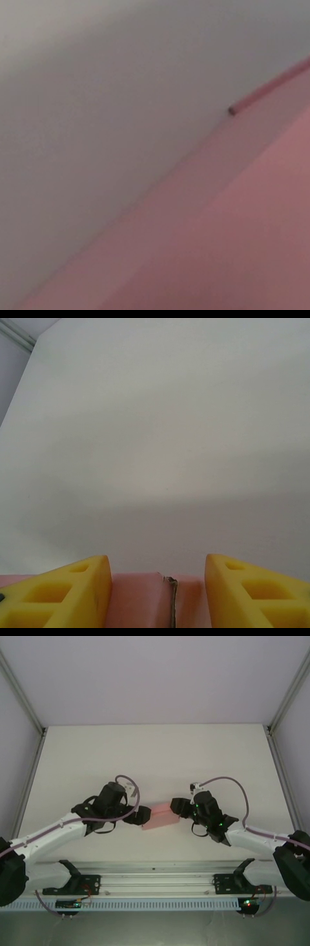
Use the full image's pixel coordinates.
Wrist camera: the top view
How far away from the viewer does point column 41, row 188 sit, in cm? 20.7
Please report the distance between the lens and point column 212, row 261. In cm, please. 10.5
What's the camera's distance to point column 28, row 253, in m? 0.198
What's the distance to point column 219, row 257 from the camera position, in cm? 10.6
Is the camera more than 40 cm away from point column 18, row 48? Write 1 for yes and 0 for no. 0
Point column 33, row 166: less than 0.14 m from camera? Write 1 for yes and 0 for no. 0
